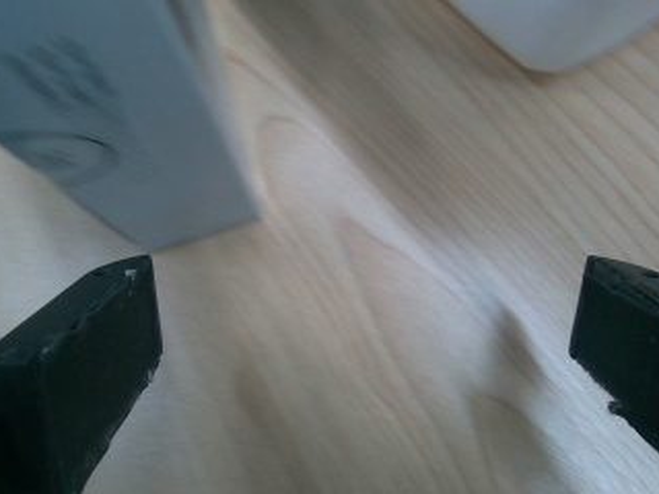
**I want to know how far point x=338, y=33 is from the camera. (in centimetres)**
15 centimetres

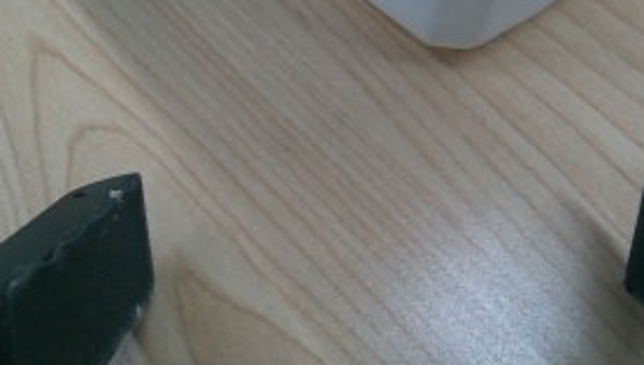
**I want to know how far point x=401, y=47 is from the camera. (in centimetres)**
12 centimetres

